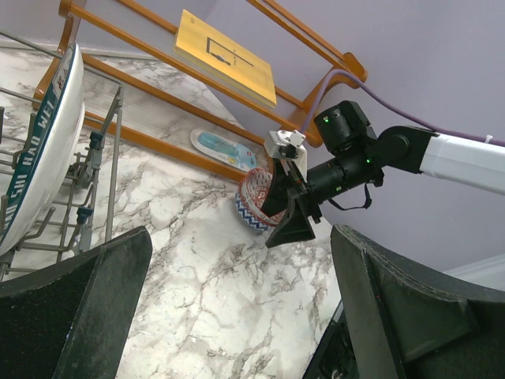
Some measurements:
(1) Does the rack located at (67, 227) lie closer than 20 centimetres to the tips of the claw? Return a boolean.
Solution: false
